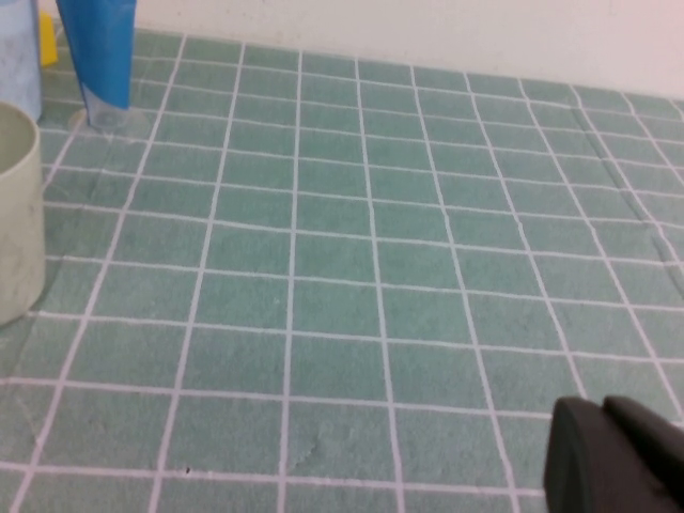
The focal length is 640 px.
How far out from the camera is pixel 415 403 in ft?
1.01

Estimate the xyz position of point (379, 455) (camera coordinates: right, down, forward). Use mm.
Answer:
(20, 84, 285)

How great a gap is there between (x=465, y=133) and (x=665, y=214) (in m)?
0.16

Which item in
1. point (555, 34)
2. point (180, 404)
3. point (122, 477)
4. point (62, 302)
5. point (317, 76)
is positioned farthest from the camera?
point (555, 34)

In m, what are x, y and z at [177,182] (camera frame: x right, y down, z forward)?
(-0.098, -0.053, 0.409)

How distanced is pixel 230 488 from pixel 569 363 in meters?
0.19

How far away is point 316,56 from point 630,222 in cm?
29.7

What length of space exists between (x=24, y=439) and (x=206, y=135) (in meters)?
0.25

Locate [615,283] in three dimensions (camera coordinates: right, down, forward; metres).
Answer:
(0.174, 0.011, 0.402)

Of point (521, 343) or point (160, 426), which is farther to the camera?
point (521, 343)

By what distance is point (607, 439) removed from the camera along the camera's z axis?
0.10 m

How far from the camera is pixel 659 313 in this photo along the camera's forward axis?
38.7cm

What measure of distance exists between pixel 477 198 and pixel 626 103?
0.25 m

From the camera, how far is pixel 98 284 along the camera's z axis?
1.094 feet

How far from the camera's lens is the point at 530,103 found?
57.2cm

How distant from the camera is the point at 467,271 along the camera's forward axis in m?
0.39

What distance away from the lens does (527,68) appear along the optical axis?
609 millimetres

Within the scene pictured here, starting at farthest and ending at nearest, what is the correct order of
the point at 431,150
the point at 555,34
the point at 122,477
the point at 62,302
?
1. the point at 555,34
2. the point at 431,150
3. the point at 62,302
4. the point at 122,477

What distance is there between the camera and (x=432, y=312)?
0.36m

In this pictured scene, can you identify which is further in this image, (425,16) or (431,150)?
(425,16)

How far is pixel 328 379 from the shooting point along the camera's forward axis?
1.018 feet

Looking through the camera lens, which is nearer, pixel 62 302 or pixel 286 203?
pixel 62 302

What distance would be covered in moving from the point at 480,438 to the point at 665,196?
0.963 ft
